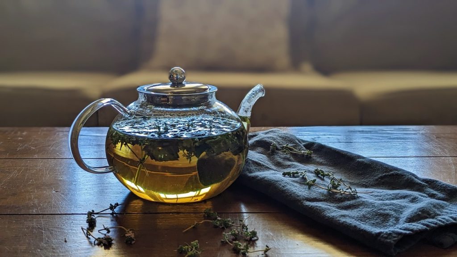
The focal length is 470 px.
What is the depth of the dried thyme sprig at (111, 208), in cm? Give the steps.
Endpoints: (87, 225), (121, 203)
Physical size: about 5.0 cm
Size in the image = sqrt((121 - 87)^2 + (225 - 203)^2) = 40 px
Depth = focal length * physical size / size in the image = 470 * 5.0 / 40 = 58.8 cm
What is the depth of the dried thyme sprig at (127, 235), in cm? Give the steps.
Endpoints: (100, 229), (134, 243)
Physical size: about 4.3 cm
Size in the image = sqrt((134 - 100)^2 + (243 - 229)^2) = 37 px
Depth = focal length * physical size / size in the image = 470 * 4.3 / 37 = 54.6 cm
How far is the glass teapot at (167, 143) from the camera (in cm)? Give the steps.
Endpoints: (68, 135), (248, 135)
Physical size: about 23.2 cm
Size in the image = 248 - 68 = 180 px
Depth = focal length * physical size / size in the image = 470 * 23.2 / 180 = 60.6 cm
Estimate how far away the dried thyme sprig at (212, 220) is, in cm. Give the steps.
Endpoints: (183, 230), (240, 226)
Physical size: about 7.1 cm
Size in the image = sqrt((240 - 183)^2 + (230 - 226)^2) = 57 px
Depth = focal length * physical size / size in the image = 470 * 7.1 / 57 = 58.5 cm
